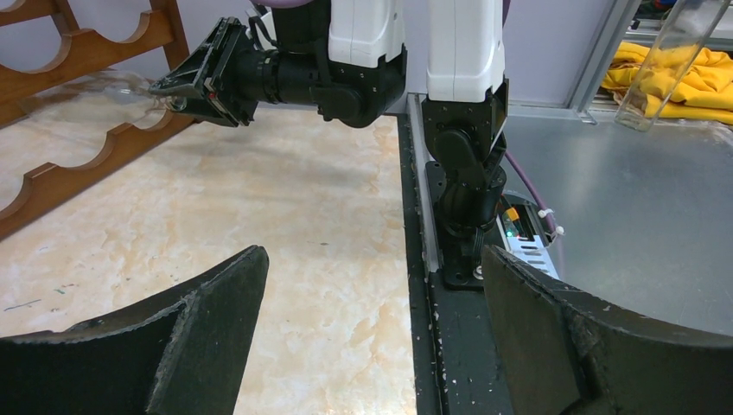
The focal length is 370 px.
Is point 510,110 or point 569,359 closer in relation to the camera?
point 569,359

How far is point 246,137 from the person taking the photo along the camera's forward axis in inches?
20.72

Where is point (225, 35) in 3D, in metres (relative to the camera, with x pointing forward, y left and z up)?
(0.406, 0.162, 0.189)

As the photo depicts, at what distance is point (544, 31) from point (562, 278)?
423 mm

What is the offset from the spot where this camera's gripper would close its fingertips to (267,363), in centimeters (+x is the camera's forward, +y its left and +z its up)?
(14.2, 8.2, -10.3)

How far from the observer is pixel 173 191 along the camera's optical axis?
1.419ft

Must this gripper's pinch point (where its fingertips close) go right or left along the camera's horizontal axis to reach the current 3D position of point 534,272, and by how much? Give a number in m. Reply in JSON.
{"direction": "right", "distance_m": 0.049}

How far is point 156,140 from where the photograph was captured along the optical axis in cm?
49.3

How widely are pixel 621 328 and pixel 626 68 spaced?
0.795m

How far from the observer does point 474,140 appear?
32.5cm

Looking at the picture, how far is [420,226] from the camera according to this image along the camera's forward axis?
0.423 metres

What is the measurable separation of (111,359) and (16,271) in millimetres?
394

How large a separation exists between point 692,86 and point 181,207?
0.829 metres

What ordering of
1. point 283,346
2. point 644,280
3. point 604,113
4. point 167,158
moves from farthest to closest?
point 604,113, point 167,158, point 644,280, point 283,346

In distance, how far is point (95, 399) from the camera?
0.199ft

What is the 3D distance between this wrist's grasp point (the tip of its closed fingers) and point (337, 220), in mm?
270

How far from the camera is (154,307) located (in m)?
0.087

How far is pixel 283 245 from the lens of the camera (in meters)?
0.383

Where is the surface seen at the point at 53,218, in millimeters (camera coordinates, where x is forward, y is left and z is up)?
(388, 336, -11)

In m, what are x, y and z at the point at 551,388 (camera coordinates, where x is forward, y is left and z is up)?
(0.091, -0.044, -0.045)

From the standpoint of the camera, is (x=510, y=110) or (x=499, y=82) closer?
(x=499, y=82)

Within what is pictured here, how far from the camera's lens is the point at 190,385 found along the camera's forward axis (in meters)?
0.090

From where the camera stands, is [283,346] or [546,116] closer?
[283,346]

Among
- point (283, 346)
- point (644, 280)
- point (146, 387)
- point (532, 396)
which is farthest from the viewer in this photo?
point (644, 280)

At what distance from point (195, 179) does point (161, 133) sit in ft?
0.338

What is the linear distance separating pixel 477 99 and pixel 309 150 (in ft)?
0.895

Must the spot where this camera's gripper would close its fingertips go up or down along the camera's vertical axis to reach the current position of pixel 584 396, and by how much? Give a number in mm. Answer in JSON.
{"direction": "down", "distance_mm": 20}
